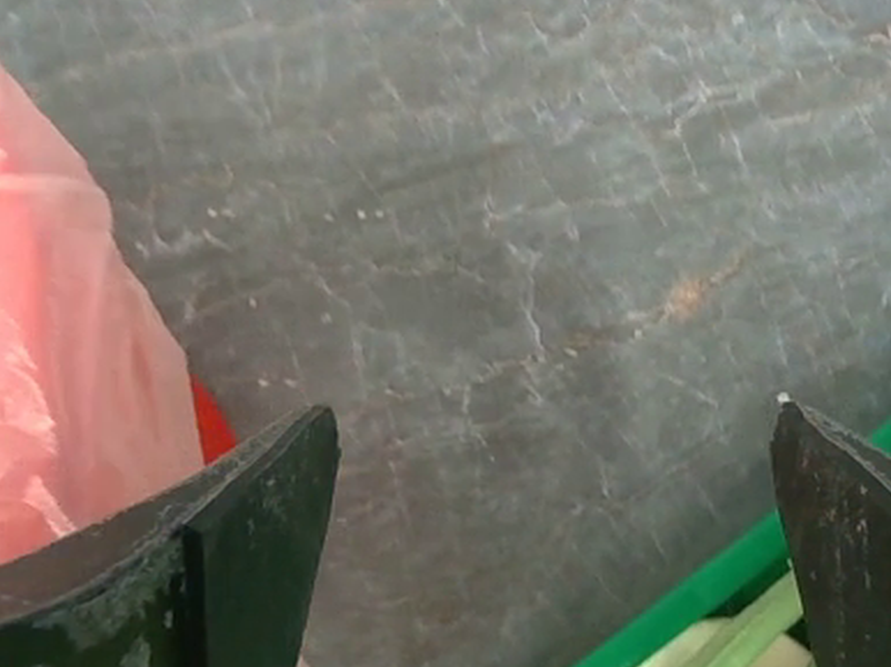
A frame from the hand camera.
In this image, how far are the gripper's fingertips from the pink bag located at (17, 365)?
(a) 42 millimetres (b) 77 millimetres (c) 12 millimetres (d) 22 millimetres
b
